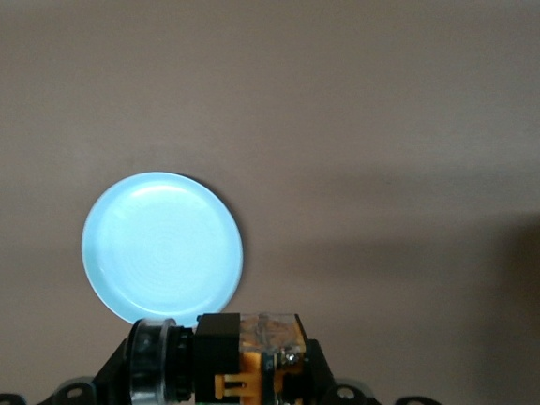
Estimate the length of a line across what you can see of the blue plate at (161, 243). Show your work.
Physical size ≈ 18.6 cm
Opposite edges: (81, 242), (242, 253)
Size in pixels = √((242 − 81)² + (253 − 242)²) = 161 px
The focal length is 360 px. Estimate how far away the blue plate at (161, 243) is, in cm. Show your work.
Distance = focal length × physical size ÷ size in pixels = 360 × 18.6 ÷ 161 = 41.6 cm
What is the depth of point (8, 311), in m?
0.458
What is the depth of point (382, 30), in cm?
37.5
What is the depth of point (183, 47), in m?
0.392
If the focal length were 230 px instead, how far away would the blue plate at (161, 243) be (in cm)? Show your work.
Distance = focal length × physical size ÷ size in pixels = 230 × 18.6 ÷ 161 = 26.6 cm
